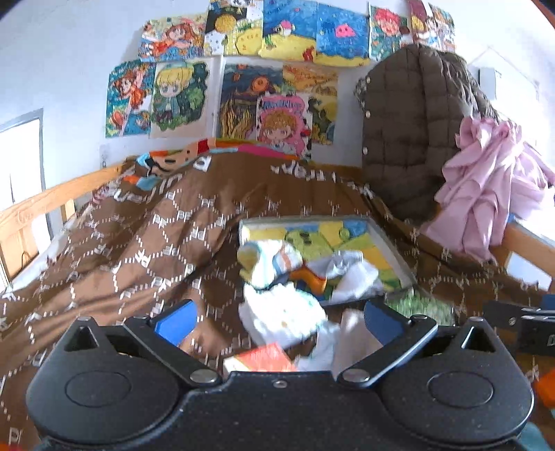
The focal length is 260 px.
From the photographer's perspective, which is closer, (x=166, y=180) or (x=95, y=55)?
(x=166, y=180)

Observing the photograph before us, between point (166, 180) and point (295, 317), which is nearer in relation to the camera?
point (295, 317)

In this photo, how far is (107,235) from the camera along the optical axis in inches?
19.52

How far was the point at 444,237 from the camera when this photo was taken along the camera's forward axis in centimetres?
55.2

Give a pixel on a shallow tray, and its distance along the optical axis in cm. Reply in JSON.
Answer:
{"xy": [386, 249], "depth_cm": 62.0}

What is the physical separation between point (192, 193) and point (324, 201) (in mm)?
355

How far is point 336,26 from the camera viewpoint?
92.2 centimetres

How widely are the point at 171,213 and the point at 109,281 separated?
25.8 cm

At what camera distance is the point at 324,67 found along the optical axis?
1.007 m

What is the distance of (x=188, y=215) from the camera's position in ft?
1.927

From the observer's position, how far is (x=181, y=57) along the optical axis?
2.954 ft

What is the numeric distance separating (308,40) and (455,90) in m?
0.720

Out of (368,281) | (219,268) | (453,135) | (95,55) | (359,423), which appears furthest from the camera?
(95,55)

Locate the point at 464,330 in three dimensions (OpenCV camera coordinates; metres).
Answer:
(0.069, 0.034, 0.076)

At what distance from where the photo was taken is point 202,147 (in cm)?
103.6

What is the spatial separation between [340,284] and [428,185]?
0.480 metres

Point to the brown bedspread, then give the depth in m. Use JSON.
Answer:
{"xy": [139, 236], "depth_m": 0.444}

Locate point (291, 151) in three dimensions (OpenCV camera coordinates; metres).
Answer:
(0.049, -0.400, 1.135)

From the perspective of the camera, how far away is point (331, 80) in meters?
1.034
